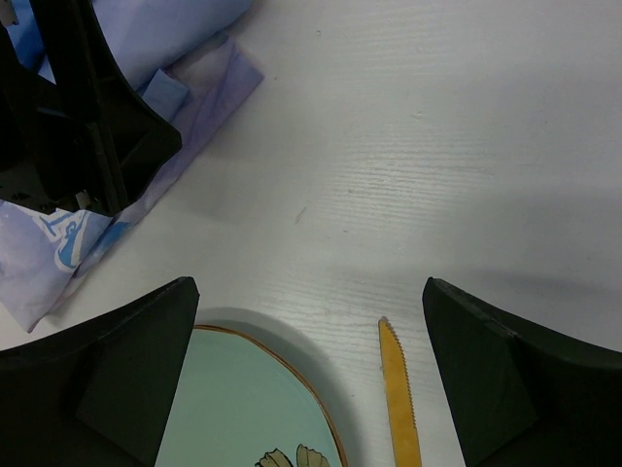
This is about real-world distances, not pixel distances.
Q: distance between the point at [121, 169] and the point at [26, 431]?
0.164 m.
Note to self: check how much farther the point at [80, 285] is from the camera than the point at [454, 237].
0.109 m.
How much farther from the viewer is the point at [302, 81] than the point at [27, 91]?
0.098 m.
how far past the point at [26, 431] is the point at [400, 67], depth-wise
0.166 m.
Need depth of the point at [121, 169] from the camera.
0.204 m.
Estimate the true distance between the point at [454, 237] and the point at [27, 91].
0.220 m.
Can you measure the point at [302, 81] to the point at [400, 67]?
0.063 m.
